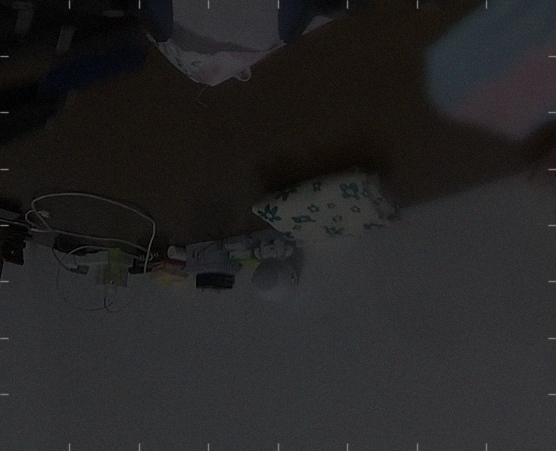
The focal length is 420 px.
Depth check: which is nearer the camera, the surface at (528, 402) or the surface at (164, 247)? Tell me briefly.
Looks like the surface at (528, 402).

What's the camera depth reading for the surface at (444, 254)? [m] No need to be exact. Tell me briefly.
About 0.67 meters.

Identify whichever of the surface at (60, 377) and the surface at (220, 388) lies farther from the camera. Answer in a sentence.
The surface at (60, 377) is further away.

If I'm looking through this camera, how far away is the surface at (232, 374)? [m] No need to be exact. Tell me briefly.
0.85 meters, roughly.

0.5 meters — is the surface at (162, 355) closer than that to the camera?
No.

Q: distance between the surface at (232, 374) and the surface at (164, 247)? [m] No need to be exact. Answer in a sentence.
It comes to 0.32 meters.

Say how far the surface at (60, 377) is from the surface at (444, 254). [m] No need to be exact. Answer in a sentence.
I get 1.21 meters.

